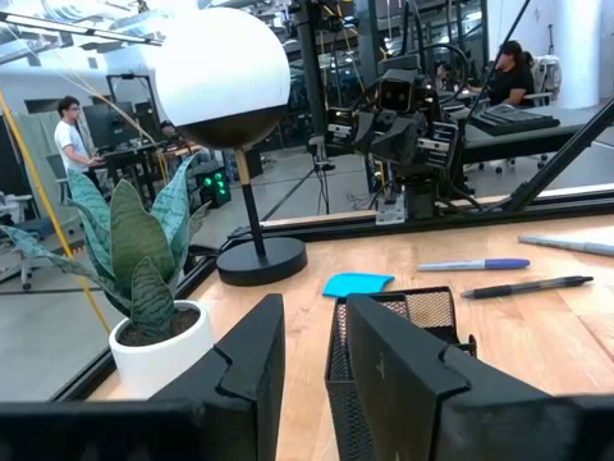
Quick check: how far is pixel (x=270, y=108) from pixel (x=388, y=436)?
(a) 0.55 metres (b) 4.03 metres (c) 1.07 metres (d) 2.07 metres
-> a
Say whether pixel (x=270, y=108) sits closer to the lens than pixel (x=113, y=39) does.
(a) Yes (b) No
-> a
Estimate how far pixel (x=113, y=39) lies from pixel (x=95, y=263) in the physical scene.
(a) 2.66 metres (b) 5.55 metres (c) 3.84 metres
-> b
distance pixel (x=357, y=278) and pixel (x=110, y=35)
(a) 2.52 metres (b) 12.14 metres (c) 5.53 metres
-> c
